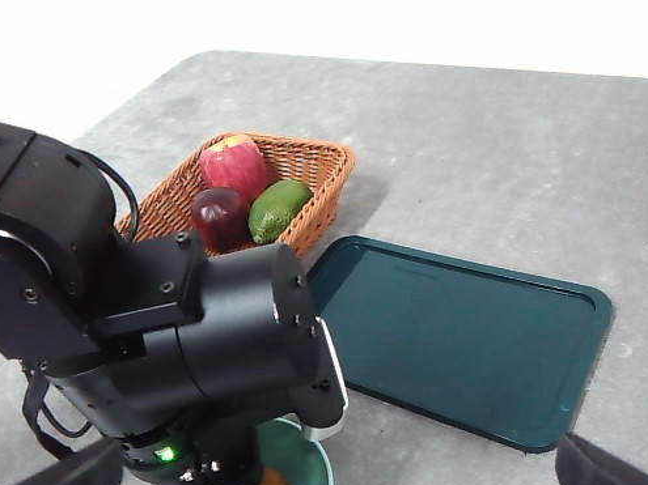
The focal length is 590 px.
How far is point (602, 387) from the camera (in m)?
0.432
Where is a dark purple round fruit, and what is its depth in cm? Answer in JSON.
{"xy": [220, 213], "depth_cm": 57.5}
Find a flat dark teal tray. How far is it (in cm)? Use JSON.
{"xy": [460, 337], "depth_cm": 48.4}
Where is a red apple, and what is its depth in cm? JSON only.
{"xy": [238, 162], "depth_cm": 61.0}
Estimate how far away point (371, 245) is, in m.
0.582
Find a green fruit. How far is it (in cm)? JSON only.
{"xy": [278, 208], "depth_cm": 56.8}
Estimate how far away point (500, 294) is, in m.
0.507
